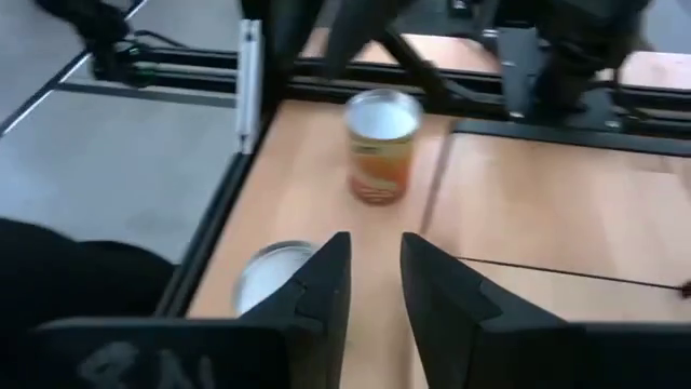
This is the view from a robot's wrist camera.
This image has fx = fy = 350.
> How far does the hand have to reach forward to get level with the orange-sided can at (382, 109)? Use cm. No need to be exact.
Looks like 23 cm.
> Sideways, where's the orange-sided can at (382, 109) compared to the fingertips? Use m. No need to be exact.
Something like 0.02 m to the right.
